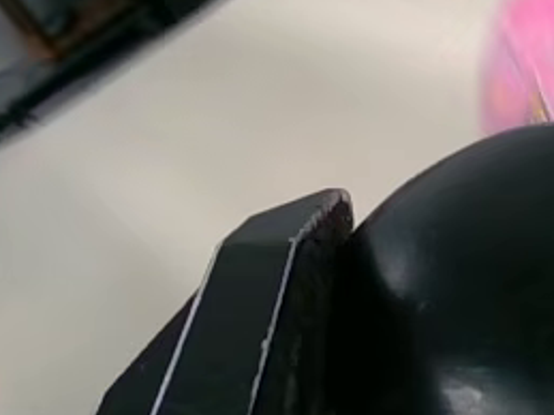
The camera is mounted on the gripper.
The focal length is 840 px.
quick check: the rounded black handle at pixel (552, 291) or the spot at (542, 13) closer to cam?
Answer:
rounded black handle at pixel (552, 291)
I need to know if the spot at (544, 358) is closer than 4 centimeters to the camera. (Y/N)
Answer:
N.
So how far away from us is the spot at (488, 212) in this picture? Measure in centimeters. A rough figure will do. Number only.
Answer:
8
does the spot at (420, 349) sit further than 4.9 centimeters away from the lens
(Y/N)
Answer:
Y.
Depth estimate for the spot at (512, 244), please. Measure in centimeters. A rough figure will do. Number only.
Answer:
7
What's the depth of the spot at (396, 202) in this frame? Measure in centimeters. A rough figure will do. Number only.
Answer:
9
